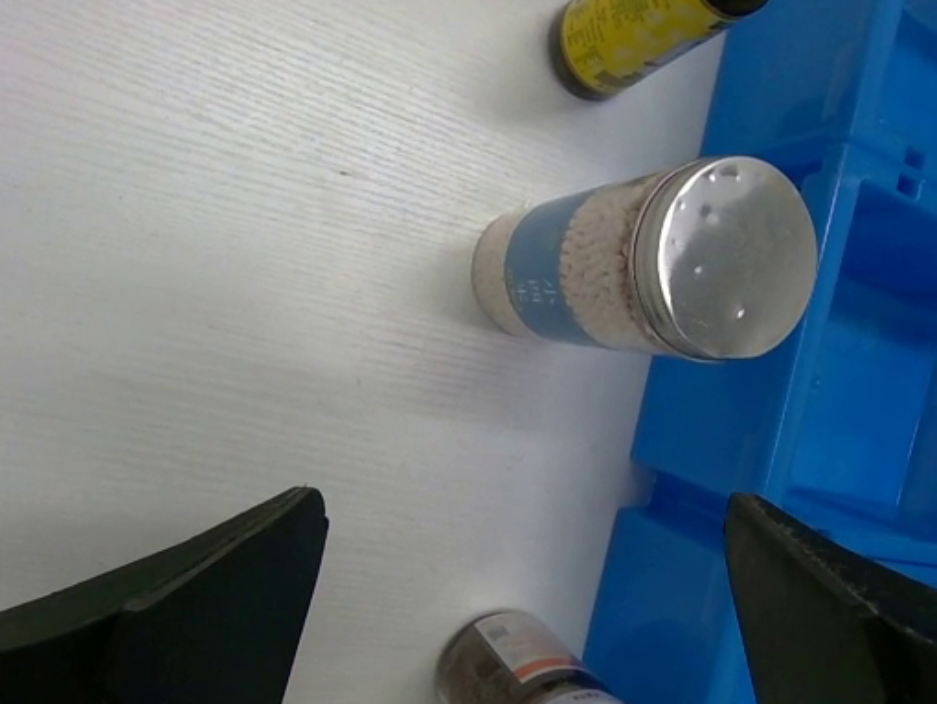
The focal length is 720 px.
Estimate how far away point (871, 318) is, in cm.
42.6
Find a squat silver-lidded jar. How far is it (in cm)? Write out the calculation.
Location: (689, 261)
Endpoints: (639, 179), (650, 351)
Size in pixels = √((650 − 639)² + (351 − 179)²) = 172 px
Physical size ≈ 5.1 cm
Distance from the camera = focal length × physical size / size in pixels = 720 × 5.1 / 172 = 21.3 cm
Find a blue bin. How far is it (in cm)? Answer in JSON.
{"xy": [925, 107], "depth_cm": 42.0}
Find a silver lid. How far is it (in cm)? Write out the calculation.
Location: (726, 243)
Endpoints: (718, 159), (729, 357)
Size in pixels = √((729 − 718)² + (357 − 159)²) = 198 px
Physical size ≈ 5.4 cm
Distance from the camera = focal length × physical size / size in pixels = 720 × 5.4 / 198 = 19.6 cm
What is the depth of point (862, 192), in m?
0.277
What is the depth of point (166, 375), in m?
0.277
